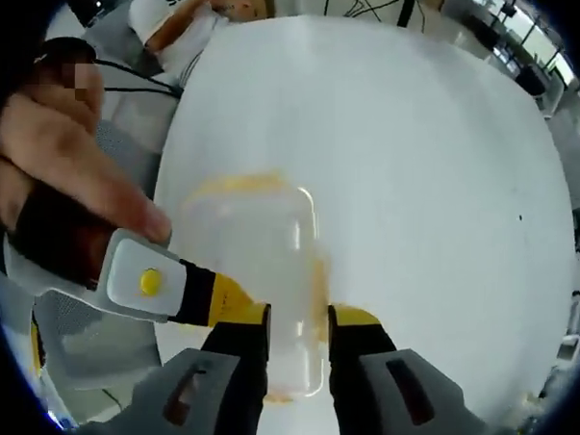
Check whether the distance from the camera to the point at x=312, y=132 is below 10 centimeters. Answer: No.
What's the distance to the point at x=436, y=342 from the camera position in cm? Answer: Around 17.0 centimeters.
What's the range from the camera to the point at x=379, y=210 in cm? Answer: Roughly 20.9 centimeters from the viewpoint.
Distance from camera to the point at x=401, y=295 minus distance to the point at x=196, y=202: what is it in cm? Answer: Roughly -4.0 centimeters.
